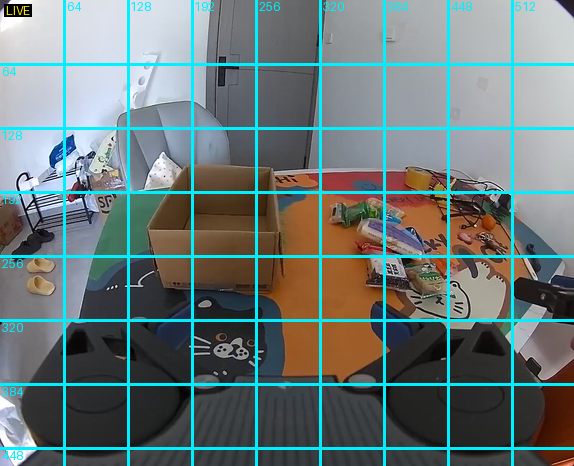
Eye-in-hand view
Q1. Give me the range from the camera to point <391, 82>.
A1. 116.2 cm

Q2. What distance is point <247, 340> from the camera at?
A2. 28.6 cm

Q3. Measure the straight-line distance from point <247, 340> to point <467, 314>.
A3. 32.5 cm

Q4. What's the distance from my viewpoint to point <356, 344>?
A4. 29.1 cm

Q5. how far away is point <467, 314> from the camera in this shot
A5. 32.9 cm

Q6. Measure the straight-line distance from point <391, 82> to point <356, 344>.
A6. 138.9 cm

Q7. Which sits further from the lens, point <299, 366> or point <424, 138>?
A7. point <424, 138>

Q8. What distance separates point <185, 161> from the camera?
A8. 97.5 cm

